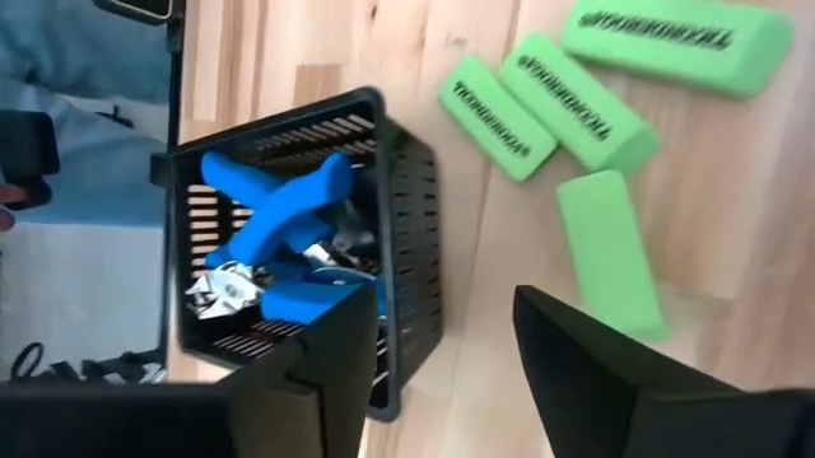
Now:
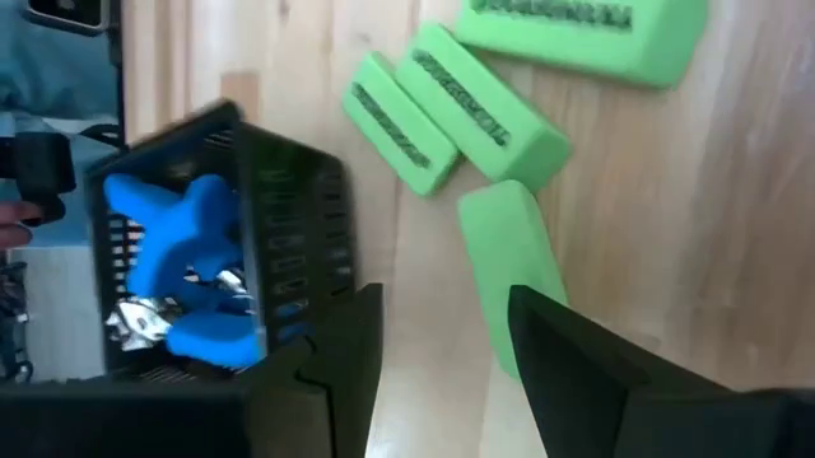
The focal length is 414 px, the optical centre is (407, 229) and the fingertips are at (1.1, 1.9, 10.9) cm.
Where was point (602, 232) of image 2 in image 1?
[685, 213]
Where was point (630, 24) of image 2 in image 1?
[729, 45]
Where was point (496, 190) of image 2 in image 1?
[597, 178]
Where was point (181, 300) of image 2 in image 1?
[270, 271]
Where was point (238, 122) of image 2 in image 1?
[381, 108]
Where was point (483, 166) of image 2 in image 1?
[583, 156]
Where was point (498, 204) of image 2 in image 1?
[599, 191]
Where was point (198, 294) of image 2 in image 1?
[284, 266]
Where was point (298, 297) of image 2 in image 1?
[404, 264]
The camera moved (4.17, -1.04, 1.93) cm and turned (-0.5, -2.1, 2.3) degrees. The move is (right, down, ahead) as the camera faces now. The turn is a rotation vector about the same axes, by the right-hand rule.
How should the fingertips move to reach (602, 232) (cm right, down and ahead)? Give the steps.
In image 1: (685, 213)
Lens distortion: small
Without the rotation = (685, 213) rotated by (0.5, 2.1, -2.3) degrees = (707, 197)
Parallax in x = 707 − 602 = 105 px
Pixels from centre = 707 − 407 = 300 px
Depth = (focal length × move right − pixels from centre × move ahead) / parallax = (414 × 4.17 − 300 × 1.93) / 105 = (1726.38 − 579) / 105 = 1147.38 / 105 = 10.9 cm
Right of the camera = (x − centre x) × depth / focal length = (602 − 407) × 10.9 / 414 = 5.1 cm
Down from the camera = (y − centre y) × depth / focal length = (232 − 229) × 10.9 / 414 = 0.1 cm
From the fingertips = (right, down, depth) − fingertips = (5.1, 0.1, 10.9) − (1.1, 1.9, 10.9) = (4.0, -1.8, 0.0) cm
Between the fingers? maybe
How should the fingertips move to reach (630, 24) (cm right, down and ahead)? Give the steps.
In image 1: (729, 45)
Lens distortion: small
Without the rotation = (729, 45) rotated by (0.5, 2.1, -2.3) degrees = (747, 22)
Parallax in x = 747 − 630 = 117 px
Pixels from centre = 747 − 407 = 340 px
Depth = (focal length × move right − pixels from centre × move ahead) / parallax = (414 × 4.17 − 340 × 1.93) / 117 = (1726.38 − 656.2) / 117 = 1070.18 / 117 = 9.1 cm
Right of the camera = (x − centre x) × depth / focal length = (630 − 407) × 9.1 / 414 = 4.9 cm
Down from the camera = (y − centre y) × depth / focal length = (24 − 229) × 9.1 / 414 = -4.5 cm
From the fingertips = (right, down, depth) − fingertips = (4.9, -4.5, 9.1) − (1.1, 1.9, 10.9) = (3.8, -6.4, -1.8) cm
Between the fingers? no
